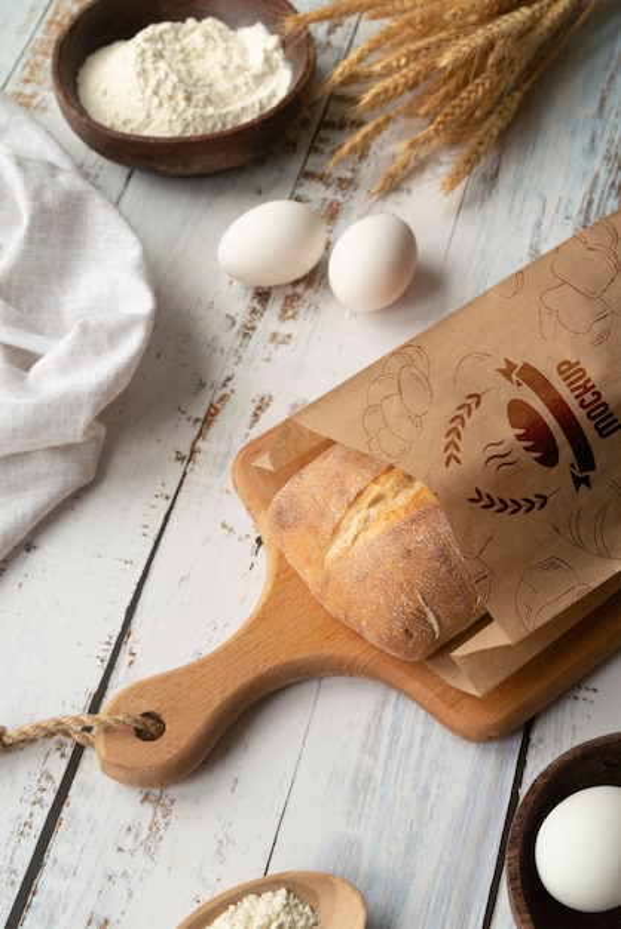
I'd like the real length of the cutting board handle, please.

around 12.3 centimetres

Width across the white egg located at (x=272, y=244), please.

around 4.2 centimetres

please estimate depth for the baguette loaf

around 77.3 centimetres

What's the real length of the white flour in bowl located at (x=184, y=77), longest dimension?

around 11.7 centimetres

